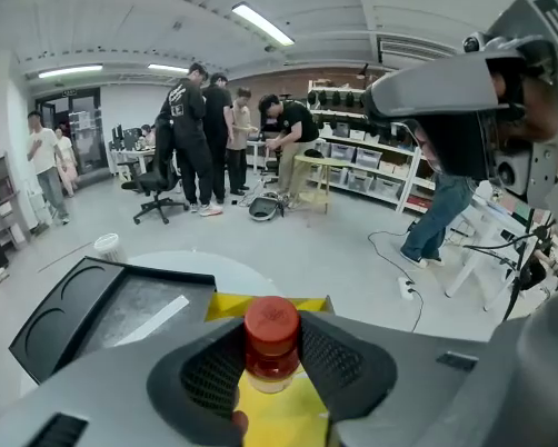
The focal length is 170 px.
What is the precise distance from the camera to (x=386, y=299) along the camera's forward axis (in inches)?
42.61

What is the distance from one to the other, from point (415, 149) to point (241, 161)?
2.85 metres

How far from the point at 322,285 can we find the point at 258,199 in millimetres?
1360

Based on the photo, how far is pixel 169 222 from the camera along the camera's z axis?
173.1cm

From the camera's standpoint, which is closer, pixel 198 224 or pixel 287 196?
pixel 198 224

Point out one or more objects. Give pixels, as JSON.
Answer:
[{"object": "small bottle", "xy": [270, 353]}, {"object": "open yellow box", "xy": [280, 426]}]

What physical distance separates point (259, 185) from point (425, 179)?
296.3 centimetres

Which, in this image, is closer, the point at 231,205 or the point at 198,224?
the point at 198,224

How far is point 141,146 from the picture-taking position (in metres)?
1.99

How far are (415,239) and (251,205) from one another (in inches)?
71.89

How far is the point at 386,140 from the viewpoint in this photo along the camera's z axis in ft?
7.93

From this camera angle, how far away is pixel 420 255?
1.39m

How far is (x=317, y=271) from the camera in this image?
4.319 ft

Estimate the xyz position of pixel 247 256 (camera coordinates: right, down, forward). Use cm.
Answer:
(-27.1, 28.2, 140.1)

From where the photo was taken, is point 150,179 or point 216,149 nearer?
point 150,179

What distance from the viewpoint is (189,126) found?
1470mm

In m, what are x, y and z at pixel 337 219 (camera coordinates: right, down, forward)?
(0.766, -0.053, 2.138)

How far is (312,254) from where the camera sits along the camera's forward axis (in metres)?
1.50
